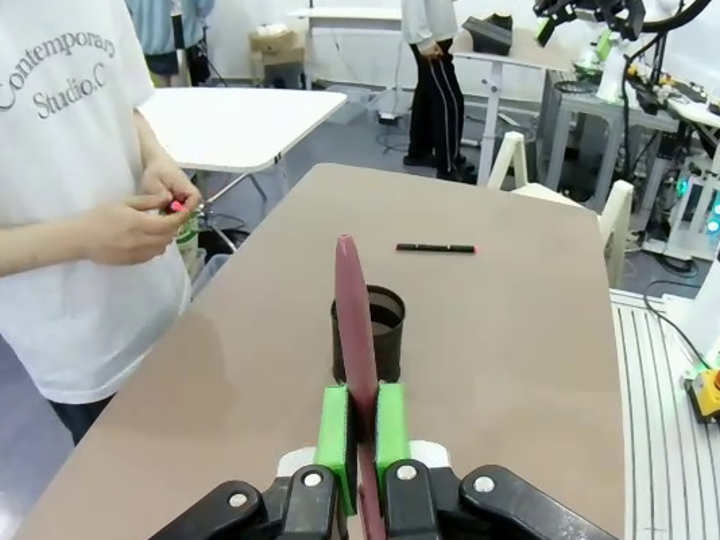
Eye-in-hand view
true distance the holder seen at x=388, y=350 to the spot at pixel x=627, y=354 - 20.6 inches.
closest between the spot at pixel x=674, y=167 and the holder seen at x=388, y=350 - The holder seen at x=388, y=350.
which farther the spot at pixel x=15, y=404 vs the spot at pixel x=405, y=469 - The spot at pixel x=15, y=404.
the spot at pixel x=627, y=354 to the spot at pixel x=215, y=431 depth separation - 10.7 inches.
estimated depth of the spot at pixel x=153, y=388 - 21.9 inches.
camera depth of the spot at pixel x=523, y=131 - 140.6 inches.
